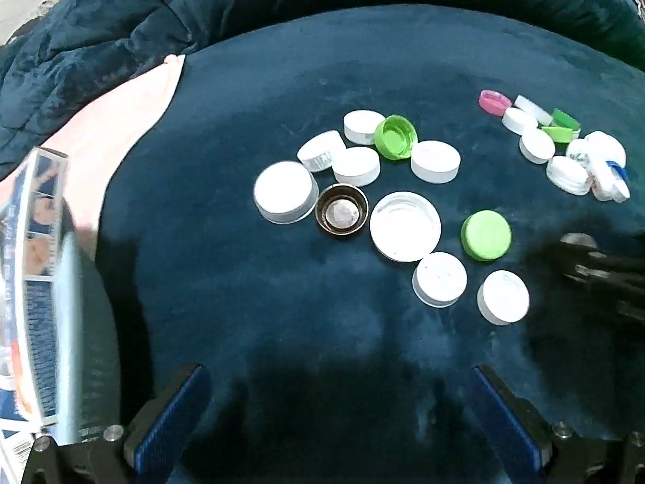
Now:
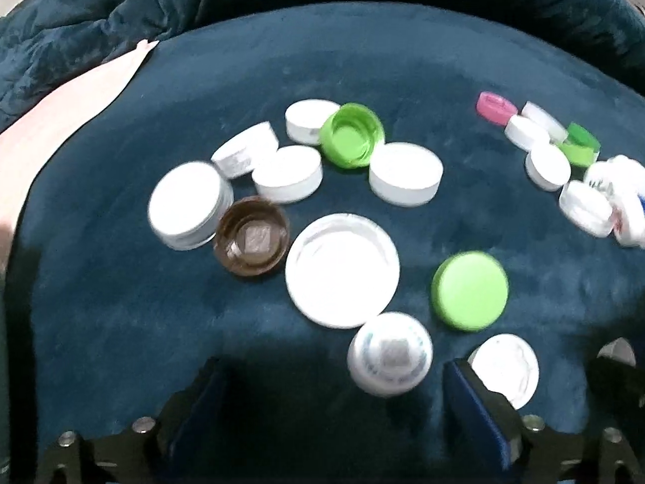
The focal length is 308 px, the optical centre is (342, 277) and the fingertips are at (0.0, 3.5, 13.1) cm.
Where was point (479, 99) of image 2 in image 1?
[480, 96]
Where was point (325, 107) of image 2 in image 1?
[373, 116]
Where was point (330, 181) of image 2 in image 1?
[384, 170]
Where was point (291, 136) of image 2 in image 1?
[350, 139]
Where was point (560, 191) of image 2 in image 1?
[546, 164]
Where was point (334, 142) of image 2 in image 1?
[385, 143]
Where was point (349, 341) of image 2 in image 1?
[412, 272]
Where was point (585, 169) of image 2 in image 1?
[567, 145]
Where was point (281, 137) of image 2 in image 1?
[344, 140]
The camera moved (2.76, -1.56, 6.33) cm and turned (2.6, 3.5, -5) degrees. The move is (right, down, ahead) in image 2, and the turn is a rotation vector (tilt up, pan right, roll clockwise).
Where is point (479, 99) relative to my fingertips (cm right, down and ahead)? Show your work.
Match in image 1: (480, 96)
Lens distortion: too large to triangulate
Depth by eye: about 18.2 cm
Right of the camera: about 10.1 cm
Down from the camera: about -13.1 cm
From the fingertips = (right, down, depth) - fingertips = (10.1, -13.1, 18.2) - (0.0, 3.5, 13.1) = (10.1, -16.6, 5.1) cm
Between the fingers? no
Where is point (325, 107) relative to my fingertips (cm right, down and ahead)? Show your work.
Match in image 1: (373, 116)
Lens distortion: too large to triangulate
Depth by eye: about 14.8 cm
Right of the camera: about -0.9 cm
Down from the camera: about -9.2 cm
From the fingertips = (right, down, depth) - fingertips = (-0.9, -9.2, 14.8) - (0.0, 3.5, 13.1) = (-0.9, -12.7, 1.7) cm
Between the fingers? no
